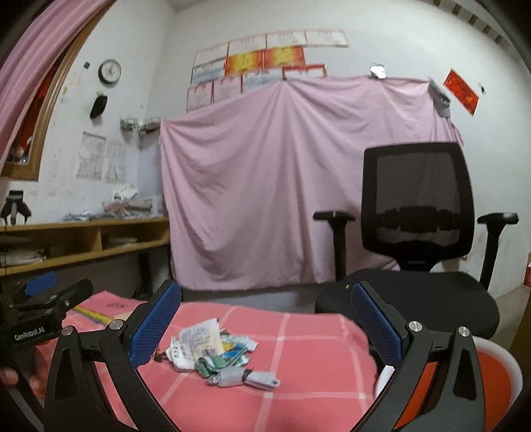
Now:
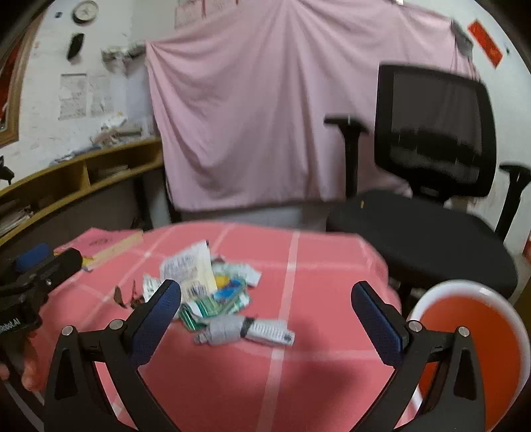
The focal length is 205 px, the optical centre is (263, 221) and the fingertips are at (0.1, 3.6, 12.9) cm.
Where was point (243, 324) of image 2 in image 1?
[244, 372]
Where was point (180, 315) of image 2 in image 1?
[197, 367]
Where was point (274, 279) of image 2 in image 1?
[267, 347]
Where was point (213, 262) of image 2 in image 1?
[221, 333]
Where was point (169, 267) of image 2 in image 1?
[186, 334]
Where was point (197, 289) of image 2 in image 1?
[210, 351]
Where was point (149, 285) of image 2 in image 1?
[175, 344]
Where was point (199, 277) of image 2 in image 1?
[211, 343]
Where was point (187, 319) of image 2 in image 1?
[203, 369]
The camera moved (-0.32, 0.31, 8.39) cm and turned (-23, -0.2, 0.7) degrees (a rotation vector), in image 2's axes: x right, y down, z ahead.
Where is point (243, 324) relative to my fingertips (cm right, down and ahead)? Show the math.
Match in image 1: (244, 372)
Lens distortion: too large to triangulate
Depth by eye ~ 14.4 cm
Right of the camera ~ -1.5 cm
Down from the camera ~ 7.9 cm
Offset = (right, down, depth) - fingertips = (-1.5, 7.9, 14.4) - (0.1, 3.6, 12.9) = (-1.6, 4.3, 1.5) cm
Between the fingers? no
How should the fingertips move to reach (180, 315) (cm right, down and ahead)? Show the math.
Match in image 1: (197, 367)
Lens distortion: too large to triangulate
Depth by eye ~ 15.1 cm
Right of the camera ~ -7.0 cm
Down from the camera ~ 8.0 cm
Offset = (right, down, depth) - fingertips = (-7.0, 8.0, 15.1) - (0.1, 3.6, 12.9) = (-7.1, 4.4, 2.2) cm
Between the fingers? no
